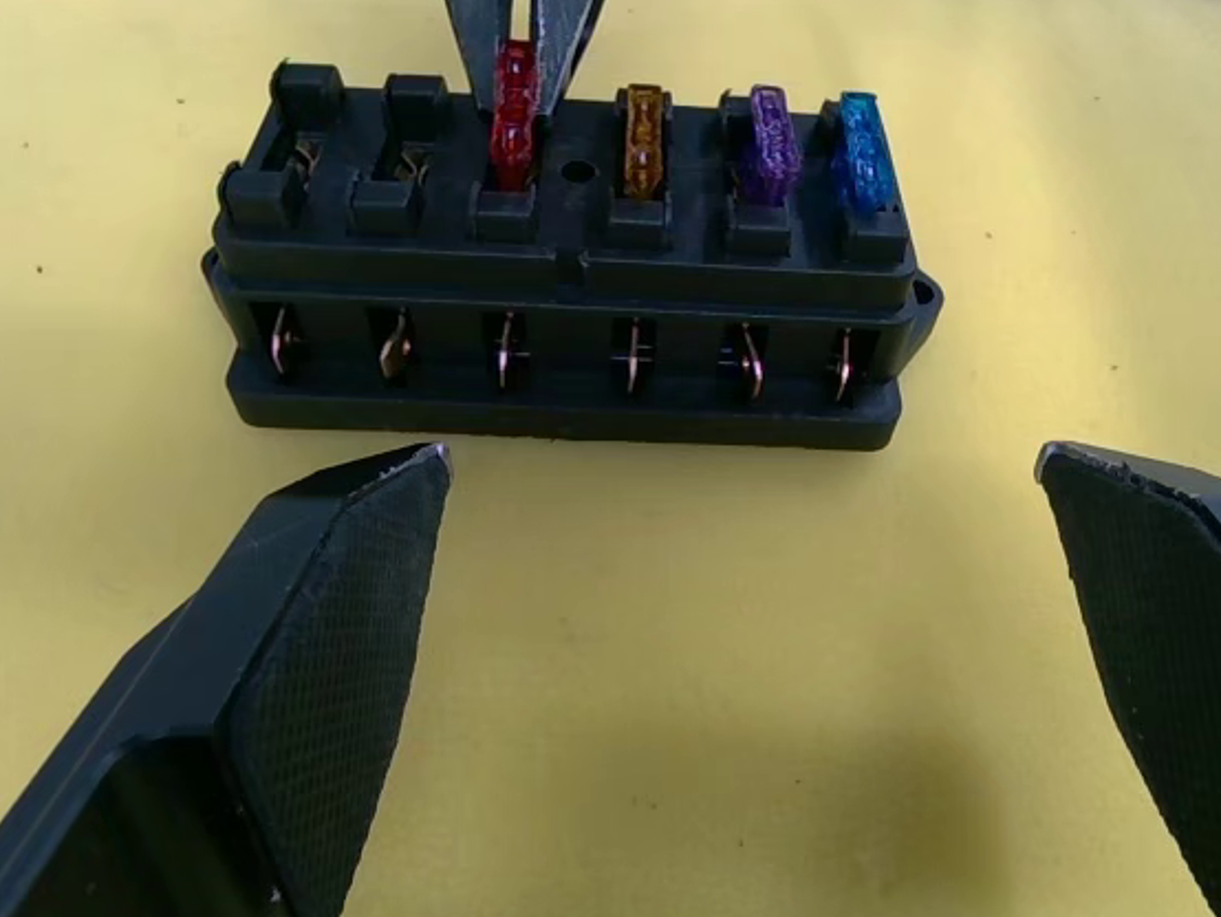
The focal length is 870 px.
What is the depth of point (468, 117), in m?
0.126
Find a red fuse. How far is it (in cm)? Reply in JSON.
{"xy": [512, 117], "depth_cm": 11.1}
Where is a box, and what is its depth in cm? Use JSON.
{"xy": [569, 296], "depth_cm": 11.4}
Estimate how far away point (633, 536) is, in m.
0.115
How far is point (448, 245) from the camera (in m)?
0.110
